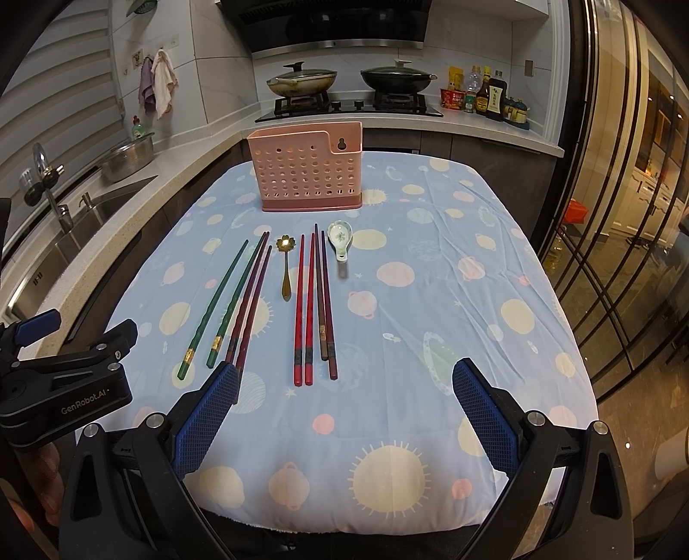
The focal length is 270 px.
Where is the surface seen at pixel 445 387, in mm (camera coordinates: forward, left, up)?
(232, -95, -94)

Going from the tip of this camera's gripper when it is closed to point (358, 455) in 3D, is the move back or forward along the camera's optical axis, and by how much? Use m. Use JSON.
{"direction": "forward", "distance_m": 0.065}

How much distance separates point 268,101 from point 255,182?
107.3 cm

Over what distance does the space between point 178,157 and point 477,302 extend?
0.93m

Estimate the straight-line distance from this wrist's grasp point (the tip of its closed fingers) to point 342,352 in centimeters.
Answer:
14.2

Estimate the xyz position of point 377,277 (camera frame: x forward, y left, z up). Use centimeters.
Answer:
(33.7, -3.9, 1.5)

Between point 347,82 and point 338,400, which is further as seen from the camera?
point 347,82

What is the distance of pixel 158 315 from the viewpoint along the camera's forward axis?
30.5 centimetres

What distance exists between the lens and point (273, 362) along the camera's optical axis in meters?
0.26

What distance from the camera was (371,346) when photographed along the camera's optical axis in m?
0.27

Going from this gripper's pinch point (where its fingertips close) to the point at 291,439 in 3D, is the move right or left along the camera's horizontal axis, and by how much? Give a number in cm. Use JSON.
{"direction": "left", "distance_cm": 4.9}

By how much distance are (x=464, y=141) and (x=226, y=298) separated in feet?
3.12

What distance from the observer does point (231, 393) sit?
0.10 metres

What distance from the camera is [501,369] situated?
240 mm

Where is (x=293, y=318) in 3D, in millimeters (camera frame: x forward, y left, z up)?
(298, 59, -33)

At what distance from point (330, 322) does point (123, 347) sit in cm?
20.8

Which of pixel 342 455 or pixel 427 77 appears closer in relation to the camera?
pixel 342 455

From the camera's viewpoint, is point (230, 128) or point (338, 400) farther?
point (230, 128)

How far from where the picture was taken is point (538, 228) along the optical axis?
1.04 metres

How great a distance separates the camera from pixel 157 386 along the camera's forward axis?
235 millimetres

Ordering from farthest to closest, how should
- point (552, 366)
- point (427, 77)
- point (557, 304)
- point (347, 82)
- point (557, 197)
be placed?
point (347, 82) → point (557, 197) → point (427, 77) → point (557, 304) → point (552, 366)

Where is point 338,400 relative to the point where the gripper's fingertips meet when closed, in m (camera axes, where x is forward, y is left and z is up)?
(0.102, 0.008, -0.065)

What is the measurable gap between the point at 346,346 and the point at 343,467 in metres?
0.12

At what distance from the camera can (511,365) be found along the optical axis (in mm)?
241

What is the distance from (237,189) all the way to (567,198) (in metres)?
1.24

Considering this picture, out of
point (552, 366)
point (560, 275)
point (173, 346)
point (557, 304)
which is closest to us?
point (552, 366)

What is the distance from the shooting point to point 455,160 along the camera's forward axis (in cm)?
87.6
